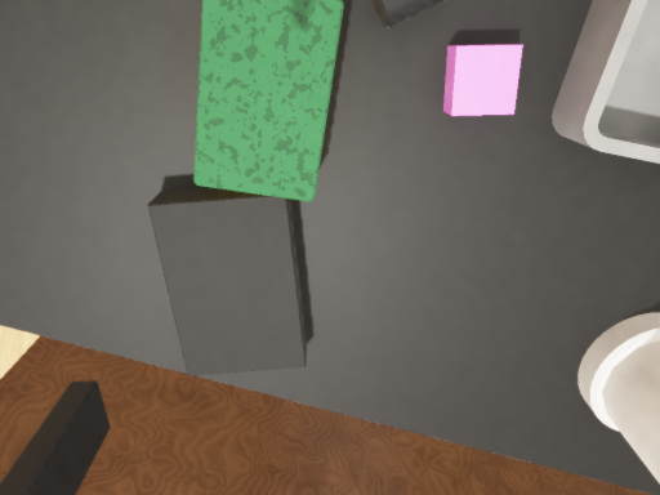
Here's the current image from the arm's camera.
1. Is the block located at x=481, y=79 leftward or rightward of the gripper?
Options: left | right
right
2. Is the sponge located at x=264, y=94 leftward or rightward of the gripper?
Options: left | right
left
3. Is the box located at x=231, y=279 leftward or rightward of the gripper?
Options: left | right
left
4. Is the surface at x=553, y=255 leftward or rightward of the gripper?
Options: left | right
right
